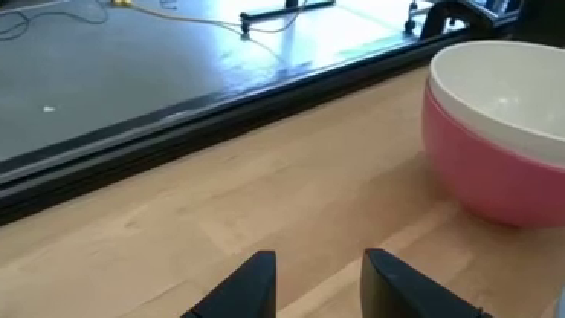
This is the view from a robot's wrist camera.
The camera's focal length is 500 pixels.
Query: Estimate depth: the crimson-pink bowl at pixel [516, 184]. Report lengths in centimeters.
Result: about 29.5 centimeters
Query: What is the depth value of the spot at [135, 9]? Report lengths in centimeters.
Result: about 294.7 centimeters
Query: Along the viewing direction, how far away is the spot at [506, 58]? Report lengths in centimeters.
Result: about 38.4 centimeters
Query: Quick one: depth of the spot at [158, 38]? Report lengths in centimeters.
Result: about 264.7 centimeters
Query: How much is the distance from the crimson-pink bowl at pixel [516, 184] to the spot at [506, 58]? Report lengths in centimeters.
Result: about 13.2 centimeters
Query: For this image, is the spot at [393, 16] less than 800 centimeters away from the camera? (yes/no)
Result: yes
